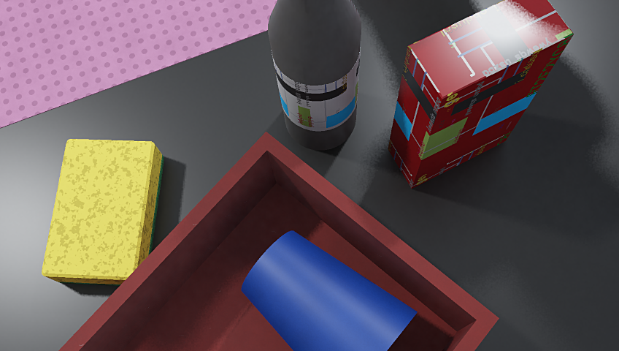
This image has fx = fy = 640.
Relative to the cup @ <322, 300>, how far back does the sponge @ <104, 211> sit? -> 7.4 cm
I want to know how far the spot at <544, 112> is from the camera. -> 53.0 cm
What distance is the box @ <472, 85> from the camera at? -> 36.4 cm
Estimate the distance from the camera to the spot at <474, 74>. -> 36.3 cm
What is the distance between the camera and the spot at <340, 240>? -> 49.8 cm
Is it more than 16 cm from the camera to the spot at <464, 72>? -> yes
